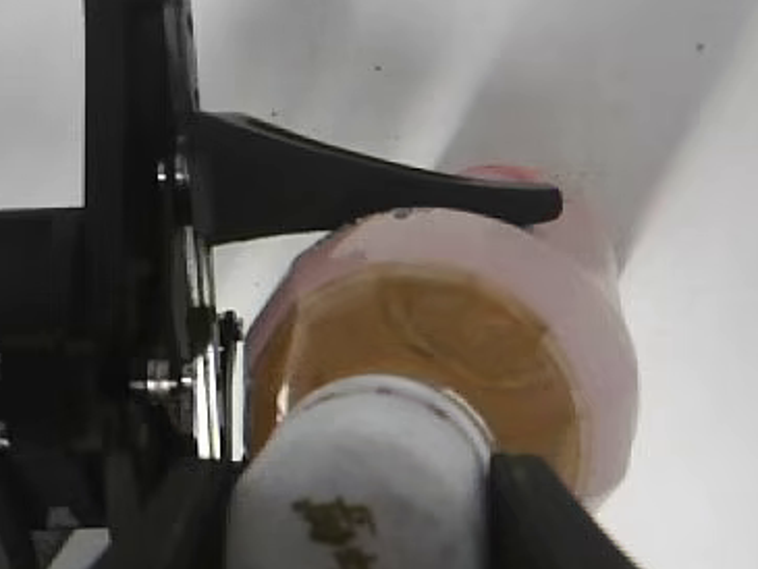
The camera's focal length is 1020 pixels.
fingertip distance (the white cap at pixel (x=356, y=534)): 17 mm.
